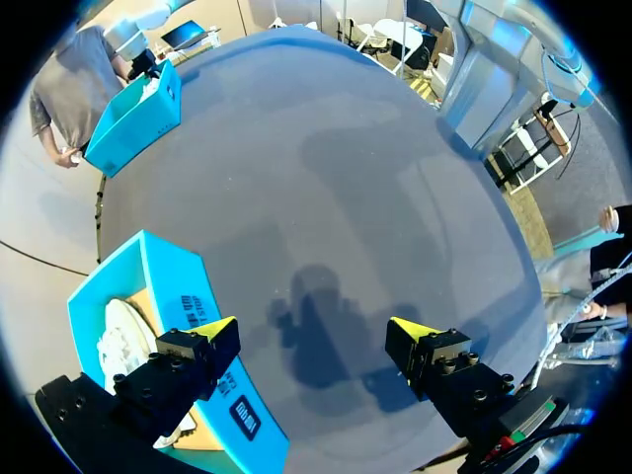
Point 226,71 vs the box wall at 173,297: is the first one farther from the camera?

Yep.

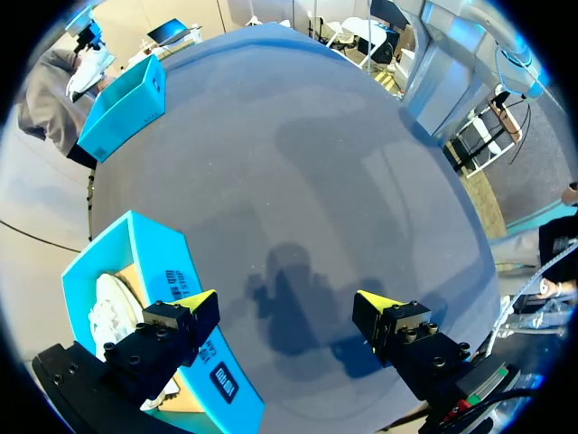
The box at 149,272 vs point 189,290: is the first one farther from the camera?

Nope.

